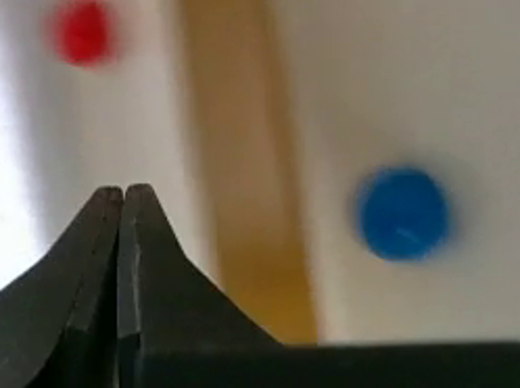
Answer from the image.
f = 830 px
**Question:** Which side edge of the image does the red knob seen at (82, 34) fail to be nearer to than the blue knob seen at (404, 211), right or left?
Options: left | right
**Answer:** right

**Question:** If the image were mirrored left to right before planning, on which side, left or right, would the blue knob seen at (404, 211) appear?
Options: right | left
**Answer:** left

